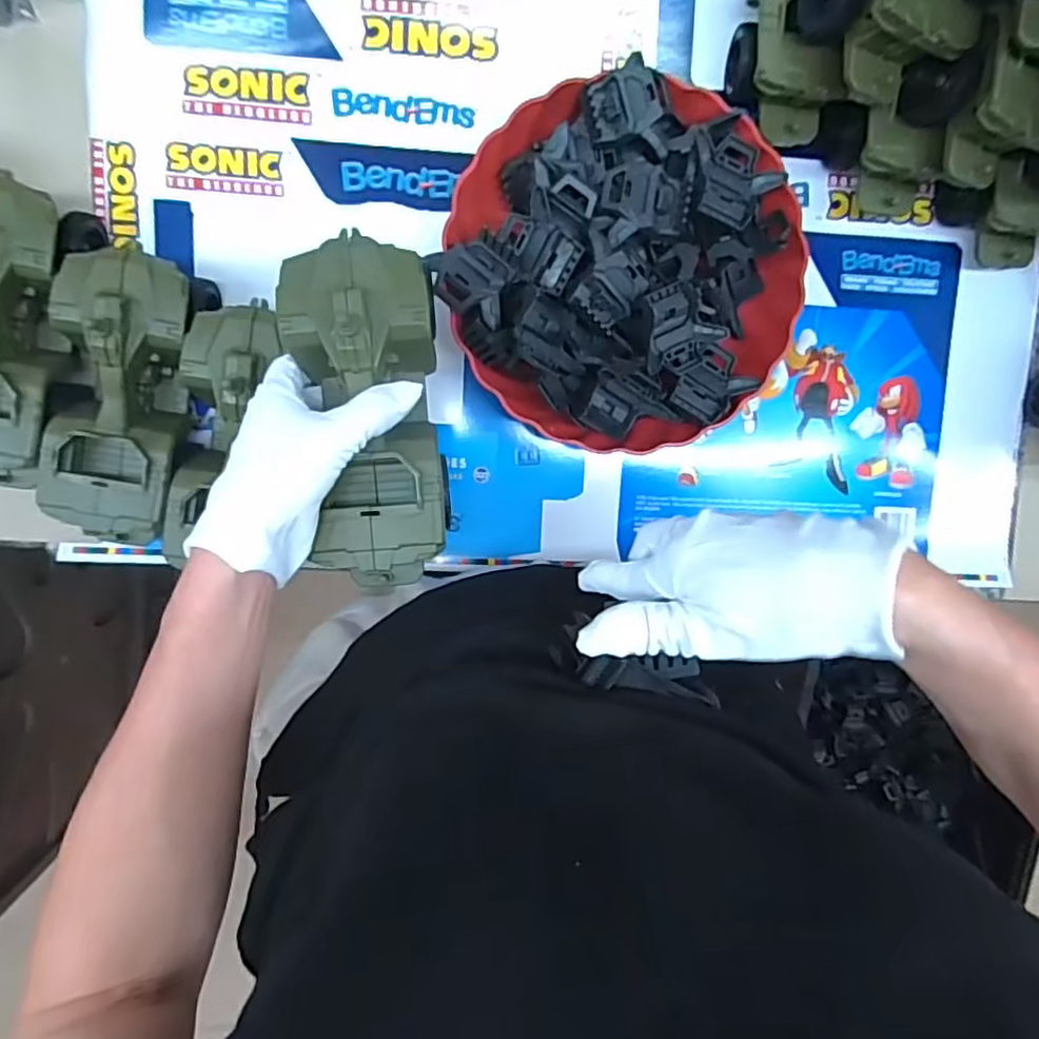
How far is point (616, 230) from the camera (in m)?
0.434
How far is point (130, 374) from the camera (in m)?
0.406
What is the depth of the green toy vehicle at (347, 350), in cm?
37.2
